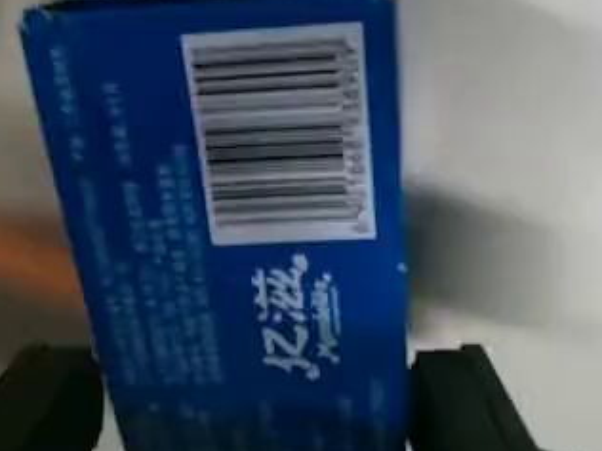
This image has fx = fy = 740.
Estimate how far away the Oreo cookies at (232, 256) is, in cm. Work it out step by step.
Actual size ≈ 5.2 cm
Endpoints: (76, 263), (403, 250)
Size in the image = sqrt((403 - 76)^2 + (263 - 250)^2) = 327 px
Distance = focal length * actual size / size in the image = 740 * 5.2 / 327 = 11.8 cm
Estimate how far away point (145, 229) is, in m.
0.12
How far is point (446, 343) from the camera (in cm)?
19.1
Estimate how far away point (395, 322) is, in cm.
11.8
